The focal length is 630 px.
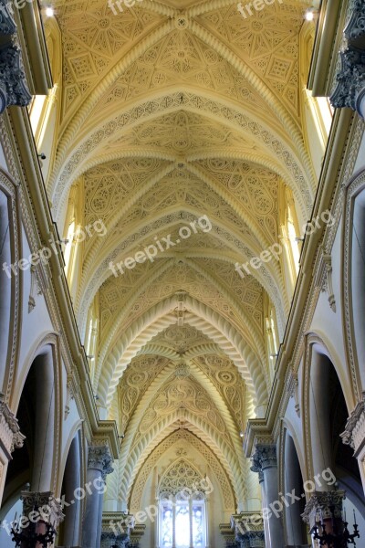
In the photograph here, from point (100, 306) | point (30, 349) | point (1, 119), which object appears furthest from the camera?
point (100, 306)

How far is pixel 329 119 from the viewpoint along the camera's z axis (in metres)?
10.9

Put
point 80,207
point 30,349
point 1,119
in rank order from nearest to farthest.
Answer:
point 1,119
point 30,349
point 80,207

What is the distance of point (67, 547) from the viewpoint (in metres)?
13.3

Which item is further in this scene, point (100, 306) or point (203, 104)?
point (100, 306)

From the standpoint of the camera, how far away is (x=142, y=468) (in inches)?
974

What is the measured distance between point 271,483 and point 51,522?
5945 mm

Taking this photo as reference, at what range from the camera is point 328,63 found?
8469 mm

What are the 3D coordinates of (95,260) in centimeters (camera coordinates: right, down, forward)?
(-209, -32, 1505)

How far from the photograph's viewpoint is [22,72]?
7.04m

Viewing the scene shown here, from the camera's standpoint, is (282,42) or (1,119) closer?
(1,119)

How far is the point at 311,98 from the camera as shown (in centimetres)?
1181

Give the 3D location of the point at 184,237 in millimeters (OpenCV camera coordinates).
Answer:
(62, -983, 17125)

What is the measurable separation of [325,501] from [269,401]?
13.9 feet

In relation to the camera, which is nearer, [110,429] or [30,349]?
[30,349]

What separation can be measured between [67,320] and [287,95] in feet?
20.4

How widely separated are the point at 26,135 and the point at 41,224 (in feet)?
5.90

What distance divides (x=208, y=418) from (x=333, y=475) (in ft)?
44.0

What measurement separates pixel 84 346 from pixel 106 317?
3069 mm

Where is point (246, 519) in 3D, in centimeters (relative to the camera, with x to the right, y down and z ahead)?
(220, 839, 2152)

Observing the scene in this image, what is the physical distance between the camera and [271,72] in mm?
12711

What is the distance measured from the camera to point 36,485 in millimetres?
11109

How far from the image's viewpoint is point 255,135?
43.8ft
